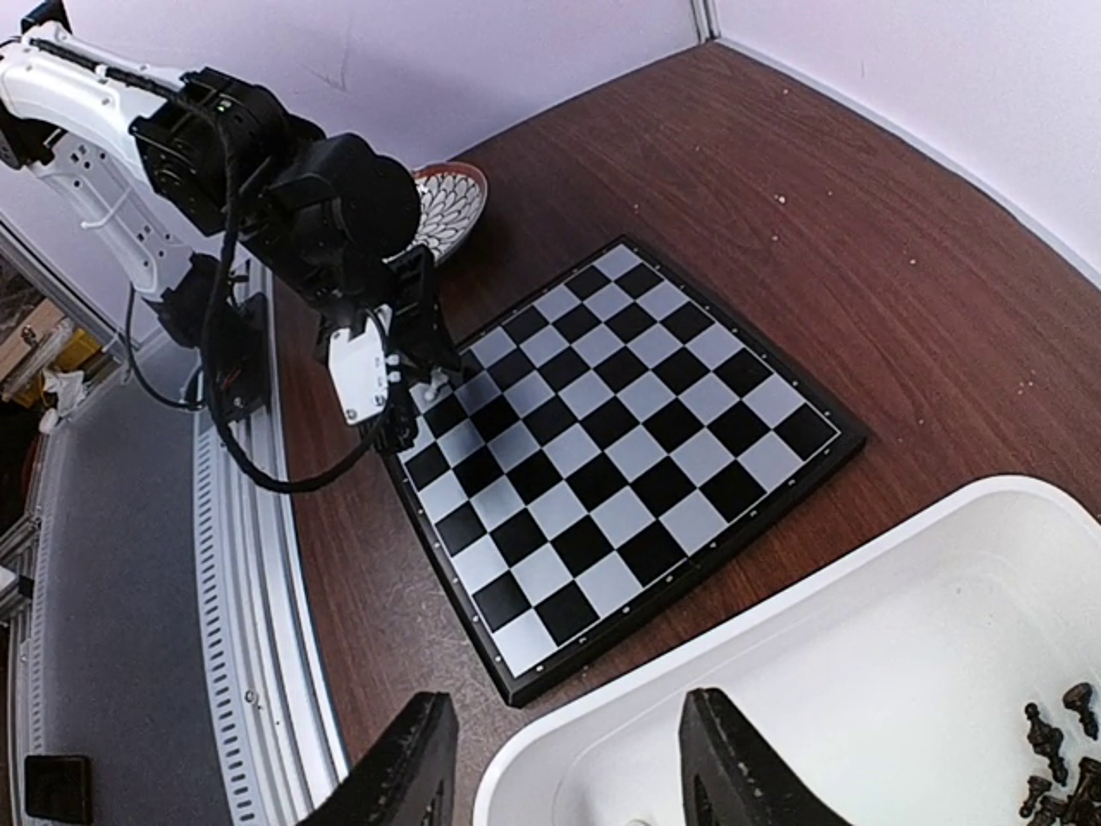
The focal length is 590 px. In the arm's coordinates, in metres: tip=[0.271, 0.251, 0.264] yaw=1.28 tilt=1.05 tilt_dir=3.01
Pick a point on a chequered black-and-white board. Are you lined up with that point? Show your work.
Chequered black-and-white board: pixel (625, 434)
Where the gripper would land if it went straight down: (689, 748)
Error right in the picture ≈ -0.021 m
Error up in the picture ≈ 0.206 m
Picture right, in the arm's axes = (cos(yaw), sin(yaw)) = (cos(1.28), sin(1.28)) = (0.287, 0.958)
Picture up, in the arm's axes = (-sin(yaw), cos(yaw)) = (-0.958, 0.287)
Move = error right × picture right + error up × picture up = -0.021 × (0.287, 0.958) + 0.206 × (-0.958, 0.287) = (-0.203, 0.039) m
New position = tip + move = (0.271, 0.251) + (-0.203, 0.039) = (0.068, 0.290) m
Length of the move = √((-0.203)² + 0.039²) = 0.207 m
Lined up (within 0.02 m)? 0.207 ≥ 0.02, so no
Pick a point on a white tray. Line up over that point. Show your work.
White tray: pixel (888, 671)
Where the gripper would land if it went straight down: (689, 748)
Error right in the picture ≈ 0.120 m
Error up in the picture ≈ 0.024 m
Picture right, in the arm's axes = (cos(yaw), sin(yaw)) = (cos(1.28), sin(1.28)) = (0.287, 0.958)
Picture up, in the arm's axes = (-sin(yaw), cos(yaw)) = (-0.958, 0.287)
Move = error right × picture right + error up × picture up = 0.120 × (0.287, 0.958) + 0.024 × (-0.958, 0.287) = (0.011, 0.122) m
New position = tip + move = (0.271, 0.251) + (0.011, 0.122) = (0.282, 0.373) m
Length of the move = √(0.011² + 0.122²) = 0.122 m
Lined up before the move (within 0.02 m)? 0.122 ≥ 0.02, so no
